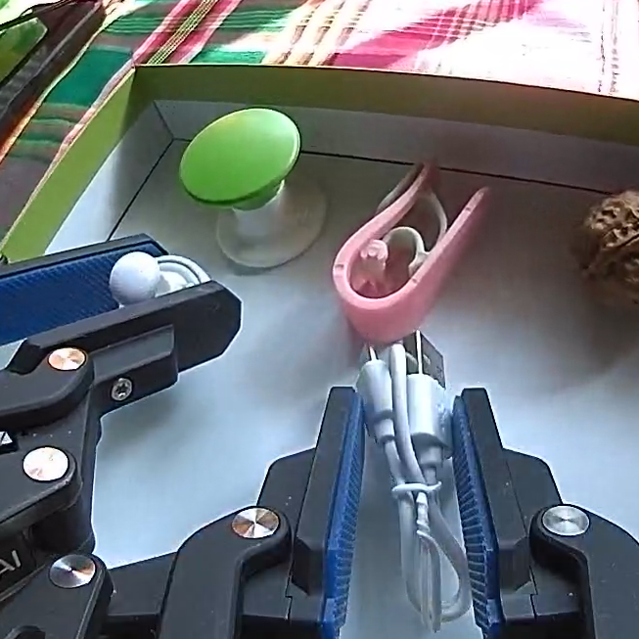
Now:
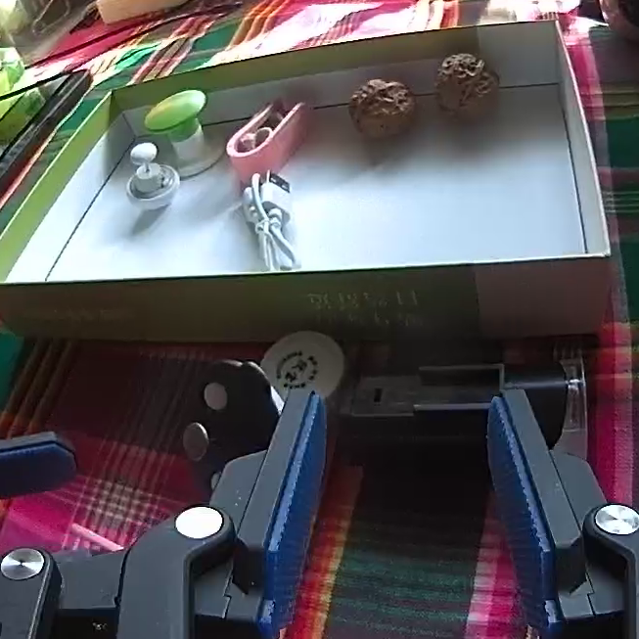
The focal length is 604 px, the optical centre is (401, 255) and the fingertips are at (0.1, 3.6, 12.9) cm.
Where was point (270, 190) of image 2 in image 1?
[425, 395]
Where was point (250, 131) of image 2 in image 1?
[378, 235]
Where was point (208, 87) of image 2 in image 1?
[300, 103]
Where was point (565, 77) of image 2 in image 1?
out of view
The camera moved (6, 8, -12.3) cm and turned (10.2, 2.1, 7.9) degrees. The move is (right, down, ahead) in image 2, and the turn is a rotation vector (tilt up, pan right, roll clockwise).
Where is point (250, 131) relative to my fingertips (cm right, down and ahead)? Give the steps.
Match in image 1: (378, 235)
Lens distortion: small
Corrected for the turn = (378, 235) rotated by (-10.2, -2.1, -7.9) degrees = (360, 348)
Disparity in y = 348 − 131 = 217 px
Pixels from centre = 348 − 255 = 93 px
Depth = (focal length × move down − pixels from centre × move ahead) ÷ disparity = (604 × 8 − 93 × (-12.3)) ÷ 217 = (4832 − (-1143.9)) ÷ 217 = 5975.9 ÷ 217 = 27.5 cm
Right of the camera ≈ -7.2 cm
Down from the camera ≈ -5.9 cm
Offset = (right, down, depth) − fingertips = (-7.2, -5.9, 27.5) − (0.1, 3.6, 12.9) = (-7.3, -9.5, 14.6) cm
Between the fingers? no
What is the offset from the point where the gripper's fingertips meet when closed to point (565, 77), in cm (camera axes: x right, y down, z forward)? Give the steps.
Match in image 1: out of view, so can't triangulate
Estimated depth ≈ 24.6 cm
Right of the camera ≈ 7.1 cm
Down from the camera ≈ -7.7 cm
Offset = (right, down, depth) − fingertips = (7.1, -7.7, 24.6) − (0.1, 3.6, 12.9) = (7.0, -11.3, 11.7) cm
Between the fingers? no
